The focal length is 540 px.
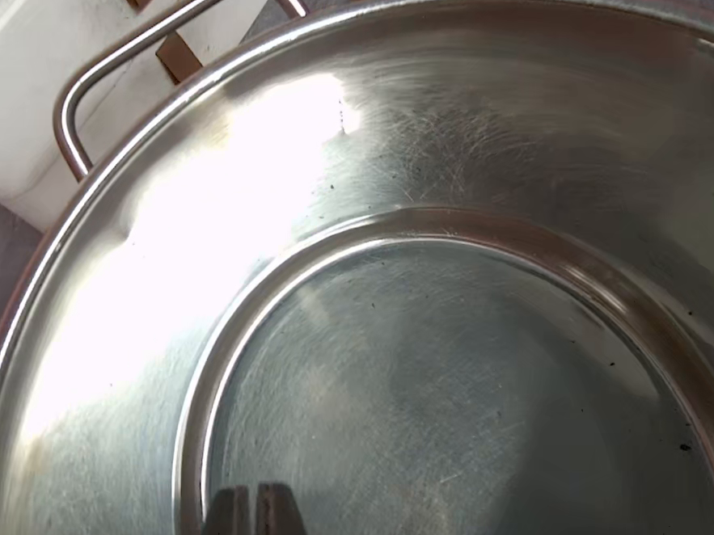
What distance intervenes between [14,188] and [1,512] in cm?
18.8

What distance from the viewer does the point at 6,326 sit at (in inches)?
5.94

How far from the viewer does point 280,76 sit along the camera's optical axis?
0.596ft

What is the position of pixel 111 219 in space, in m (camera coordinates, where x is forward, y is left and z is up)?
(0.169, 0.082, 0.015)

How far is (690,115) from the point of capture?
18.2 cm

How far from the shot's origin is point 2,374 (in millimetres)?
147

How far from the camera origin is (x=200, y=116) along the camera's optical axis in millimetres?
175

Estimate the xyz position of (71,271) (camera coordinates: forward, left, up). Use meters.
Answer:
(0.162, 0.092, -0.002)

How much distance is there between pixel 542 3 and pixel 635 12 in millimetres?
23

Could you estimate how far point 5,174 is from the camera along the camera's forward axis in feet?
0.851

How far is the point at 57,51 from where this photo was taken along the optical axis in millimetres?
250

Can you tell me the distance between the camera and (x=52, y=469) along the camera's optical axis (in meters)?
0.164

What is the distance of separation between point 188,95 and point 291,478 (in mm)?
168

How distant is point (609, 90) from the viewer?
18.7 cm

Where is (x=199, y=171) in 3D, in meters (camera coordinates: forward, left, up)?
(0.189, 0.058, 0.033)

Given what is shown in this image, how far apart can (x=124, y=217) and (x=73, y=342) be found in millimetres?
42
